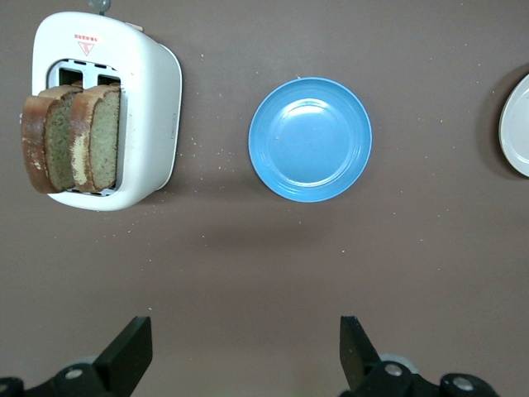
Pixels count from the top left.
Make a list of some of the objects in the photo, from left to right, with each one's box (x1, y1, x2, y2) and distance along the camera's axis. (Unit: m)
1. bread slice: [21, 85, 83, 194]; 0.295 m
2. white toaster: [32, 12, 182, 211]; 0.345 m
3. bread slice: [69, 84, 120, 193]; 0.300 m
4. blue plate: [249, 78, 372, 203]; 0.532 m

